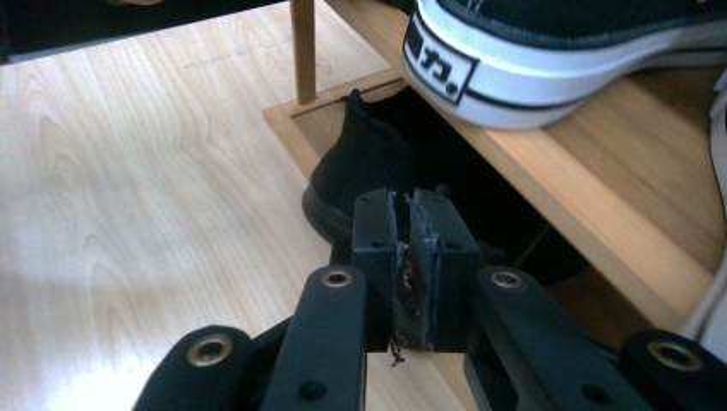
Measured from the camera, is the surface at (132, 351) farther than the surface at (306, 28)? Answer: no
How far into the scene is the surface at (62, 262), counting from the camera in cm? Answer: 28 cm
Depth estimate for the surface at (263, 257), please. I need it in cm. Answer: 30 cm
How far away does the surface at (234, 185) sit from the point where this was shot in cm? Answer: 33 cm
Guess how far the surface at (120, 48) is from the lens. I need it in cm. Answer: 42 cm
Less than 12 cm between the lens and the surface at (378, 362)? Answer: no
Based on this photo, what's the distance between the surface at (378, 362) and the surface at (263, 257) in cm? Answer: 12 cm
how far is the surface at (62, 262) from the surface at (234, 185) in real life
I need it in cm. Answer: 14 cm
